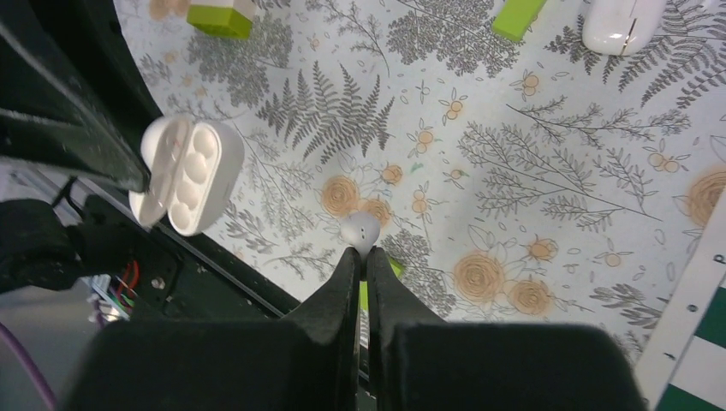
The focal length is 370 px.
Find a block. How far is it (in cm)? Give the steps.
Pixel: (223, 17)
Edges: (187, 19), (252, 19)
Size in pixels = 252 - 187 = 65 px
Physical size ≈ 7.2 cm
Depth = focal length × physical size / size in pixels = 370 × 7.2 / 65 = 41.0 cm
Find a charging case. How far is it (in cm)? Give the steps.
Pixel: (193, 153)
Edges: (149, 167), (232, 186)
Size in pixels = √((232 - 149)² + (186 - 167)²) = 85 px
Physical size ≈ 4.1 cm
Depth = focal length × physical size / size in pixels = 370 × 4.1 / 85 = 17.8 cm
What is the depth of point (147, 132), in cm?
17.4
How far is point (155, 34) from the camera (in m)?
0.474
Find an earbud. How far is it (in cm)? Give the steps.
Pixel: (359, 224)
Edges: (348, 216), (374, 244)
Size in pixels = √((374 - 348)² + (244 - 216)²) = 38 px
Physical size ≈ 1.6 cm
Depth = focal length × physical size / size in pixels = 370 × 1.6 / 38 = 15.6 cm
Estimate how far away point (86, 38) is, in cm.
18.3
